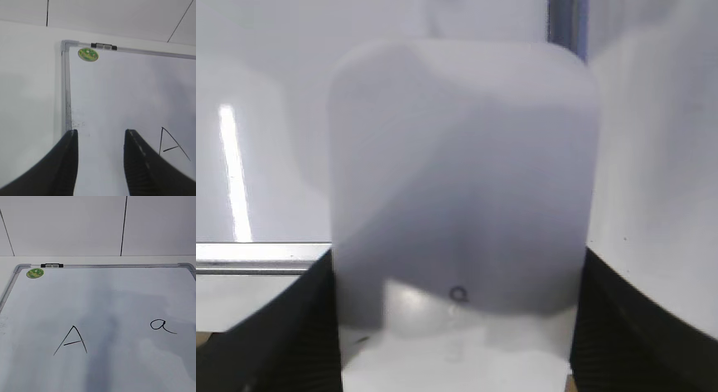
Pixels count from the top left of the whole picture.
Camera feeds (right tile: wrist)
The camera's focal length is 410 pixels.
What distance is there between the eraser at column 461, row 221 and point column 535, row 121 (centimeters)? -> 2.9 cm.
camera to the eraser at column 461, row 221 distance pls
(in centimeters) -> 9.7 cm.
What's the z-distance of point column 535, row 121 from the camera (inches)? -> 3.7 in.
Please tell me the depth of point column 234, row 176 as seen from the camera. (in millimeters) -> 226 mm.
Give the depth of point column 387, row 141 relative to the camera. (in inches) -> 3.6 in.
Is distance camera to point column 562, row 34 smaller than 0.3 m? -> Yes.
